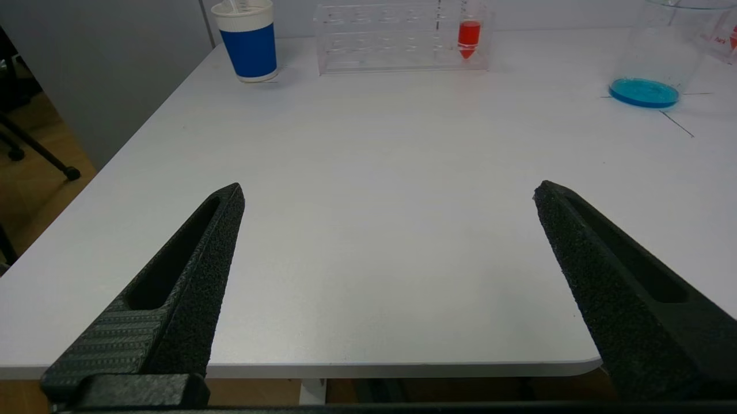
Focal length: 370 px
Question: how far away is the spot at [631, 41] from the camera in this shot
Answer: 40.9 cm

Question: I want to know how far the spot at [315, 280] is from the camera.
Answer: 26.0 cm

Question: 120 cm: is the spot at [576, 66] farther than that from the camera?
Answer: no

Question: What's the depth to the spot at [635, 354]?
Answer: 7.6 cm

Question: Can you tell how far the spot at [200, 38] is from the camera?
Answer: 73.5 cm

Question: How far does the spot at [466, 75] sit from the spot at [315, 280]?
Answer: 38.4 cm

